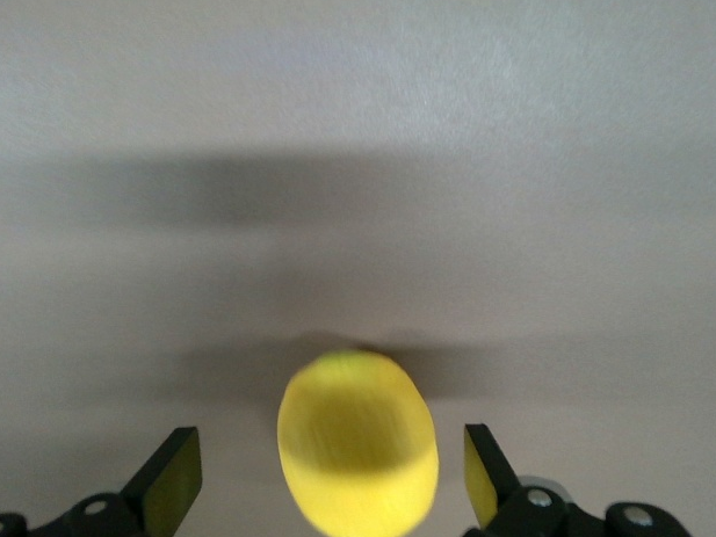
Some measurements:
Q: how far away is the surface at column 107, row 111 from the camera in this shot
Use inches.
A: 6.6 in
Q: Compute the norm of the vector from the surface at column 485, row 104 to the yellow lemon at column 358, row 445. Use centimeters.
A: 12.9 cm
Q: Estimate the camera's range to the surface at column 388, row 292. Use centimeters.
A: 18.3 cm
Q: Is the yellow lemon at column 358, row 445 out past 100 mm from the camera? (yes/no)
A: yes
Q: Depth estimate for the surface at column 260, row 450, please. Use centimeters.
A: 20.4 cm
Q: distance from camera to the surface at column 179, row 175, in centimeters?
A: 17.3 cm
